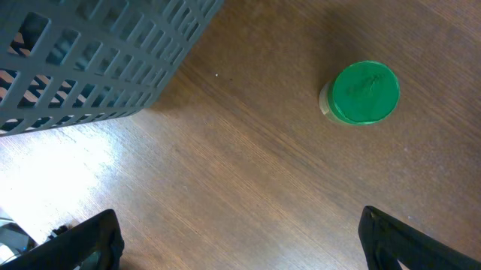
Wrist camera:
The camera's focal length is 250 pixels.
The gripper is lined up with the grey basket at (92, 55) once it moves 0.112 m left and 0.046 m up.
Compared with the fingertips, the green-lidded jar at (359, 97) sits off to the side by 0.123 m right.
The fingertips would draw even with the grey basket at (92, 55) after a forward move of 0.119 m.
